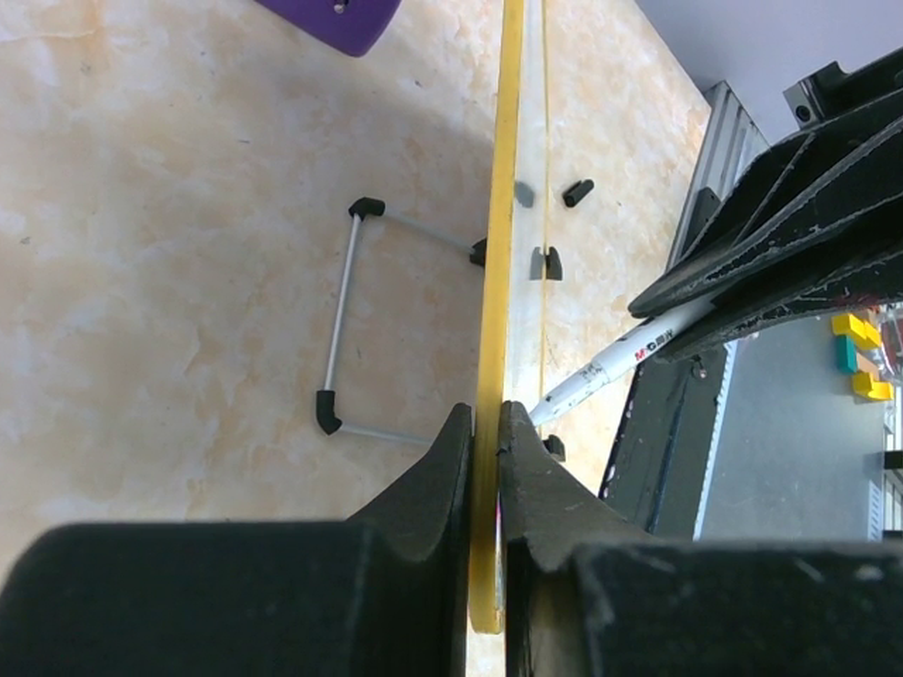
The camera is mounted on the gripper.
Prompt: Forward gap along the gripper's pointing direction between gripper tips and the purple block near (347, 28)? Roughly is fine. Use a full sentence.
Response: The remaining forward travel before the fingers are even with the purple block near (347, 28) is 0.34m.

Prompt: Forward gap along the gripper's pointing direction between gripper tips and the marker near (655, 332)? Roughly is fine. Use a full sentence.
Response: The remaining forward travel before the fingers are even with the marker near (655, 332) is 0.04m.

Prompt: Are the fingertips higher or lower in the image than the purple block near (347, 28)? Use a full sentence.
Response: In the image, the fingertips appear lower than the purple block near (347, 28).

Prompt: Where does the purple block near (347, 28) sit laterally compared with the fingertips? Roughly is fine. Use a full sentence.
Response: With respect to the gripper tips, the lateral displacement of the purple block near (347, 28) is 0.09m left.

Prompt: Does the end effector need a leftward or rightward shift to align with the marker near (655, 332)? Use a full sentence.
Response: With respect to the fingers, the marker near (655, 332) is located on the right.

